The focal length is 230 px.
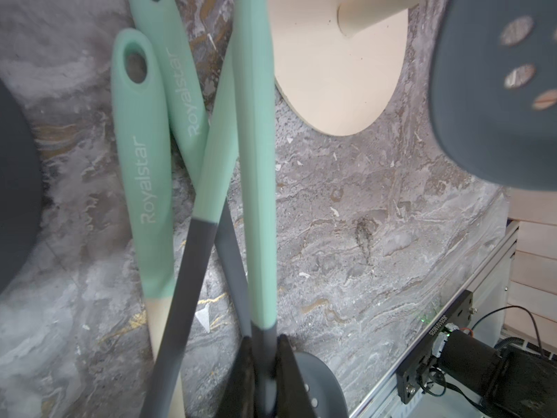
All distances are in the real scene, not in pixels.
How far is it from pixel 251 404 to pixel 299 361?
15.7cm

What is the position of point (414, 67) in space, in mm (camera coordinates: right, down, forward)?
(121, -118, 217)

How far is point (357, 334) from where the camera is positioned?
9.87 inches

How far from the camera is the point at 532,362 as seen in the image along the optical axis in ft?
0.939

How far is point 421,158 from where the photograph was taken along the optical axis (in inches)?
9.91

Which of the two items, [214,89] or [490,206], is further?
[490,206]

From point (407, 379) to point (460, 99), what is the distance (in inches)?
15.17

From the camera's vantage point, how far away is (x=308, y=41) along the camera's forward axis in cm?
14.8

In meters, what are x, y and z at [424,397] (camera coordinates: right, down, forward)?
(0.246, 0.298, 0.399)

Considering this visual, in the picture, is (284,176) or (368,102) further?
(368,102)

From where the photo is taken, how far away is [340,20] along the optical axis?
15.5 centimetres

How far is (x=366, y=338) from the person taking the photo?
26.2 cm

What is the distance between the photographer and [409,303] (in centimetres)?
30.2

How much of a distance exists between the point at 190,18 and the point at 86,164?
82 mm

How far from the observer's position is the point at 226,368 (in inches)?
6.49

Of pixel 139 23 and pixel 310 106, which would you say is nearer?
pixel 139 23

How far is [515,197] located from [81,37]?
2.221ft
